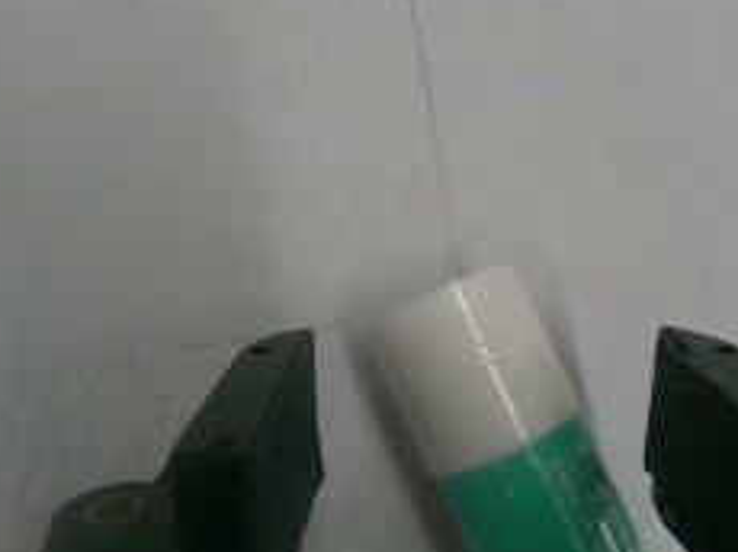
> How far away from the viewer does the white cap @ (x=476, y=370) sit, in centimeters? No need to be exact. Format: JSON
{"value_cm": 10}
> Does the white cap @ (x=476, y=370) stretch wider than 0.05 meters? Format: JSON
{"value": false}
